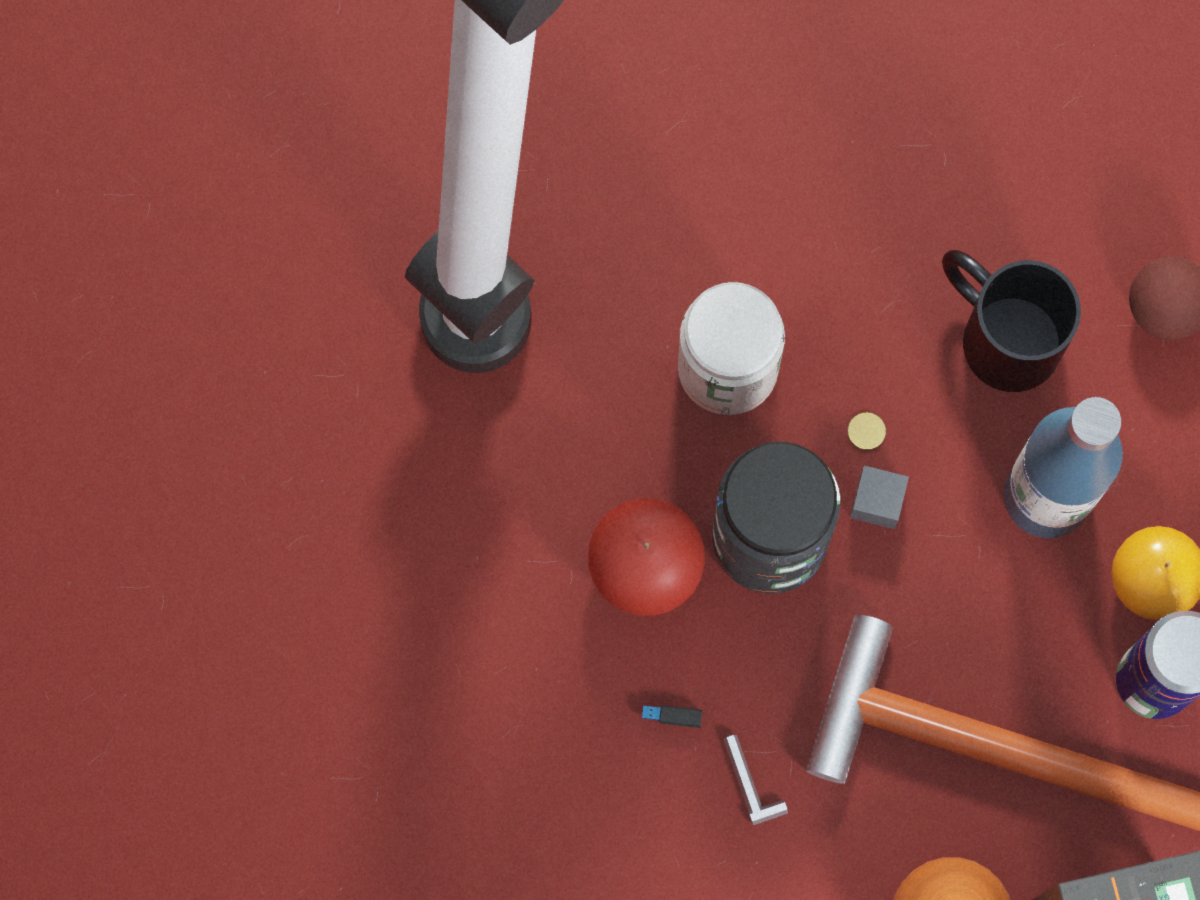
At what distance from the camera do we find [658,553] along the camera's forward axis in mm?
2138

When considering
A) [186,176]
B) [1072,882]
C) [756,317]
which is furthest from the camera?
[186,176]

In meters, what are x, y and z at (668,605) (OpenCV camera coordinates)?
(0.045, 0.103, 2.155)

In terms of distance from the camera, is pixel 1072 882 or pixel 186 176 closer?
pixel 1072 882

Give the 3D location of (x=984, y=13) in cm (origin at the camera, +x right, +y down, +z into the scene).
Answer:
(27.0, -30.7, 229.0)

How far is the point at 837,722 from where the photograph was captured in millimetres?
2159

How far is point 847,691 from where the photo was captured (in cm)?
216.3

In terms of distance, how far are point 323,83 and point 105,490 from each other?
32.4 cm

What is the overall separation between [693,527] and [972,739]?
0.761 feet

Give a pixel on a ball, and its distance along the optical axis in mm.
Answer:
(1167, 298), 2189 mm

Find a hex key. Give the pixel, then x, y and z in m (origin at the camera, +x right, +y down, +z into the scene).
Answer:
(749, 786), at (0.099, 0.224, 2.168)

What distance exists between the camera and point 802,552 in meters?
2.081

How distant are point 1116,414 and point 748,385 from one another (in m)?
0.267

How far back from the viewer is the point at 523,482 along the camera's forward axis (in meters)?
2.221

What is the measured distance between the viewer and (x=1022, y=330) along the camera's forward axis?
2237 millimetres

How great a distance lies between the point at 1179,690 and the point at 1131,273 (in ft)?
1.098

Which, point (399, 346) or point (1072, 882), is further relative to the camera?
point (399, 346)

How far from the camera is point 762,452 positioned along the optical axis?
2.078m

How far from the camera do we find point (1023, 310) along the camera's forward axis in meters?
2.240
